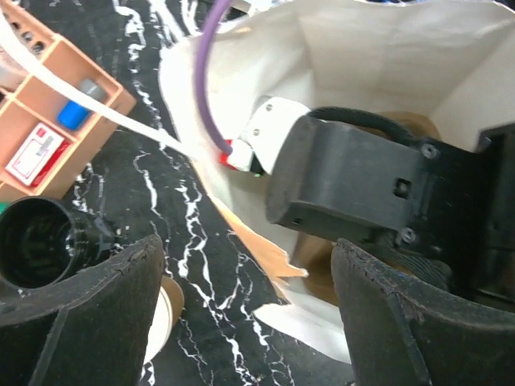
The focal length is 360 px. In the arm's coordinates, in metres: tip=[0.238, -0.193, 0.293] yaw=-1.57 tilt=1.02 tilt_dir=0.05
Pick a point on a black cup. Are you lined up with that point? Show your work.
Black cup: at (53, 240)
Spot straight below the gripper: (251, 247)
Gap right in the picture ≈ -0.241 m
Gap up in the picture ≈ 0.011 m
Picture right, in the arm's axes = (cos(yaw), sin(yaw)) = (cos(-1.57), sin(-1.57)) = (0.001, -1.000)
Picture up, in the arm's axes = (-sin(yaw), cos(yaw)) = (1.000, 0.001)
Move = gap right · picture right + gap up · picture up = -0.241 · (0.001, -1.000) + 0.011 · (1.000, 0.001) = (0.011, 0.241) m
New position = tip + move = (0.238, -0.193) + (0.011, 0.241) = (0.249, 0.048) m
Length of the move = √(0.011² + 0.241²) = 0.241 m
Lined up (within 0.02 m)? 0.241 ≥ 0.02, so no
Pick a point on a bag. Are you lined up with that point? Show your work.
Bag: at (459, 66)
Spot straight below the gripper: (251, 247)
Gap right in the picture ≈ 0.128 m
Gap up in the picture ≈ 0.113 m
Picture right, in the arm's axes = (cos(yaw), sin(yaw)) = (cos(-1.57), sin(-1.57)) = (0.001, -1.000)
Picture up, in the arm's axes = (-sin(yaw), cos(yaw)) = (1.000, 0.001)
Move = gap right · picture right + gap up · picture up = 0.128 · (0.001, -1.000) + 0.113 · (1.000, 0.001) = (0.113, -0.128) m
New position = tip + move = (0.238, -0.193) + (0.113, -0.128) = (0.351, -0.321) m
Length of the move = √(0.113² + (-0.128)²) = 0.171 m
Lined up (within 0.02 m)? 0.171 ≥ 0.02, so no
